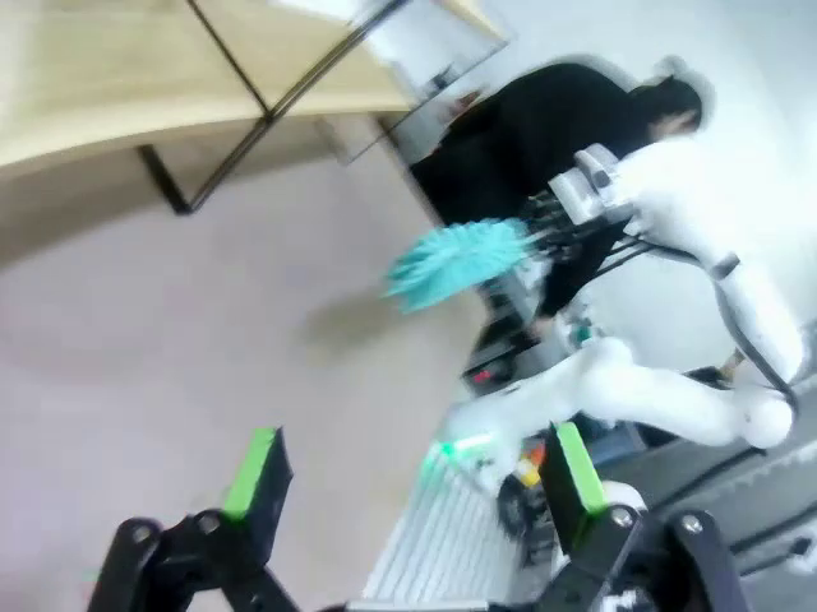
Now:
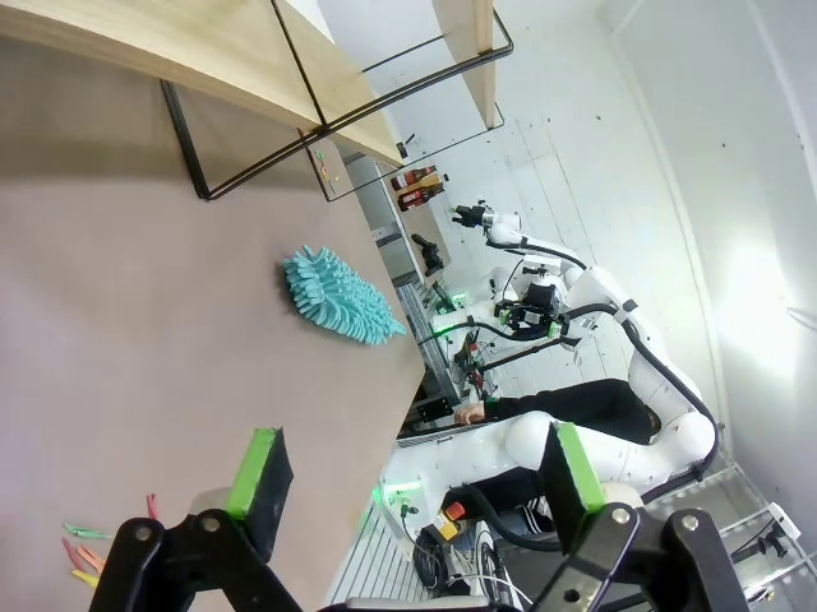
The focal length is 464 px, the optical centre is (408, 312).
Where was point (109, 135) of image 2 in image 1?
[67, 190]
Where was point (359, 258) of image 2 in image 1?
[391, 218]
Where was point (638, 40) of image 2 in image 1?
out of view
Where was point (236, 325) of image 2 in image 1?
[238, 333]
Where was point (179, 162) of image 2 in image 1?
[151, 186]
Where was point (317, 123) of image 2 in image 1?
[256, 115]
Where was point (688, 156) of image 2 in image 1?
[740, 38]
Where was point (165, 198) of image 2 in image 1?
[139, 229]
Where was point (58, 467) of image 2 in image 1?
[66, 516]
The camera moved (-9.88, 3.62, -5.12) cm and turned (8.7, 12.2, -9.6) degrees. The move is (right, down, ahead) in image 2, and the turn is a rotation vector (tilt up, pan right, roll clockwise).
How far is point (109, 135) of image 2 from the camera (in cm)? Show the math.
Match in image 1: (67, 190)
Lens distortion: too large to triangulate
Depth by eye ≈ 34.5 cm
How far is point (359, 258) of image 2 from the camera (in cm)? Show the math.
Match in image 1: (391, 218)
Lens distortion: small
With the camera's turn undone = (391, 218) rotated by (-8.7, -12.2, 9.6) degrees = (302, 278)
Parallax in x = 302 − 359 = -57 px
Pixels from centre = 302 − 408 = -106 px
Depth = (focal length × move right − pixels from centre × move ahead) / parallax = (464 × (-9.88) − (-106) × (-5.12)) / (-57) = (-4584.32 − 542.72) / (-57) = -5127.04 / (-57) = 89.9 cm
